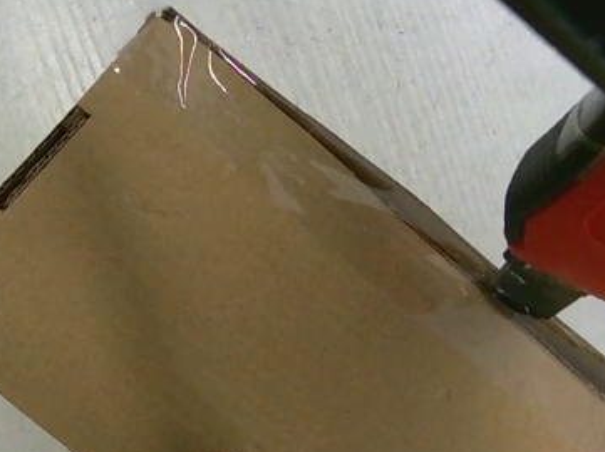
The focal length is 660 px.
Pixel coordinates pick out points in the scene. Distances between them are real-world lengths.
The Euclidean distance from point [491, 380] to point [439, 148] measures 0.092 metres.
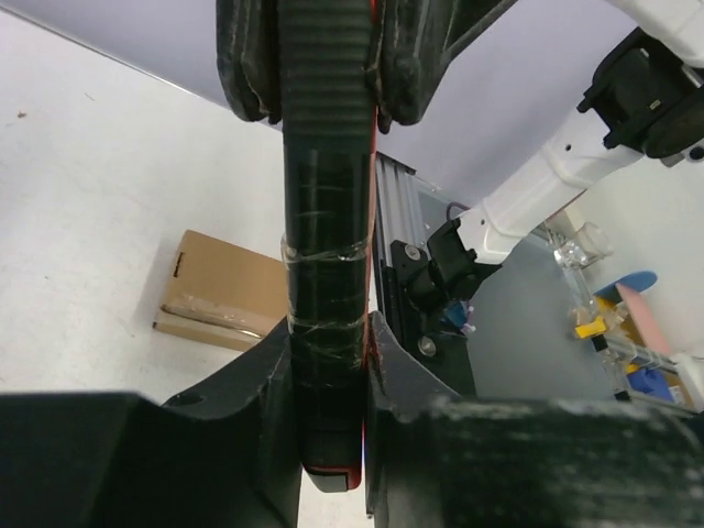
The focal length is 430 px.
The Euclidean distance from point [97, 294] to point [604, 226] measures 2.673 metres.
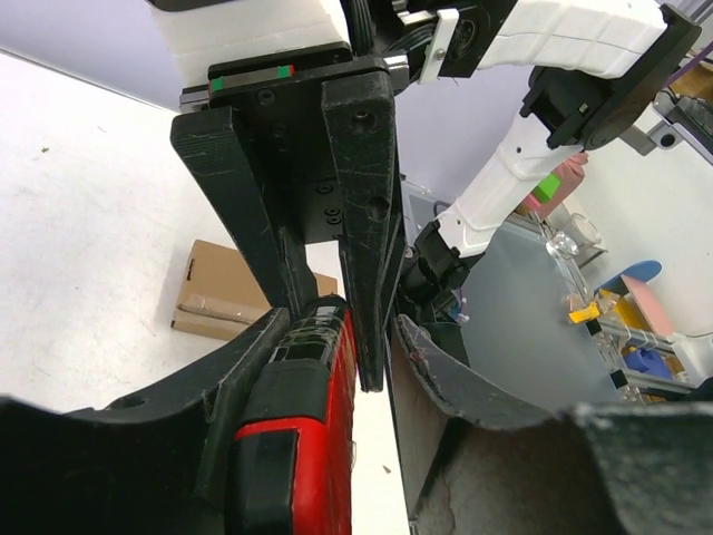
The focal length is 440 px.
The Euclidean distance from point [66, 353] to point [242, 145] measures 0.376 metres.
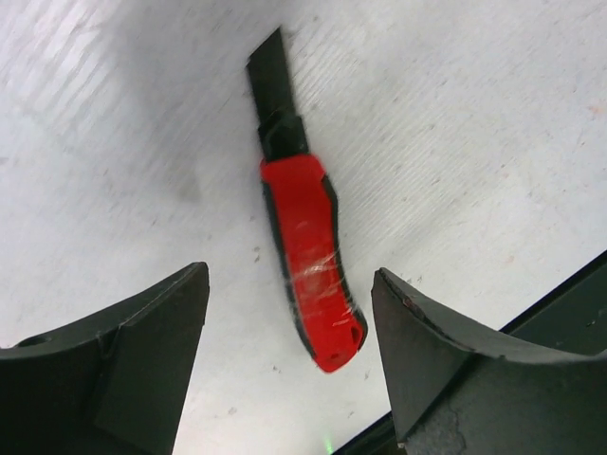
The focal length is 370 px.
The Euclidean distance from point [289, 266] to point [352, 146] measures 0.067 metres.
